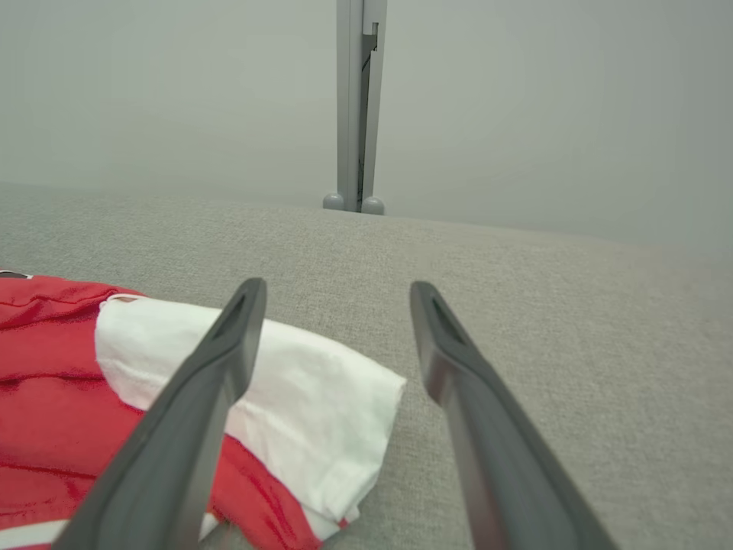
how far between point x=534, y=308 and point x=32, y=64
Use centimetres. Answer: 87.8 cm.
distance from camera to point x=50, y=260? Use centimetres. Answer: 26.9 cm.
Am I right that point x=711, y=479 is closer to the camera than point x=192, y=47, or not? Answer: Yes.
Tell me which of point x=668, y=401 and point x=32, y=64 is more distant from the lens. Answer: Point x=32, y=64.
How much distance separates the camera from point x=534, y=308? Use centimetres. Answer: 25.2 cm.
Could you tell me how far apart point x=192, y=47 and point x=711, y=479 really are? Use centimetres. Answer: 71.8 cm.
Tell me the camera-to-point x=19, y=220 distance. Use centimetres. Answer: 32.6 cm.
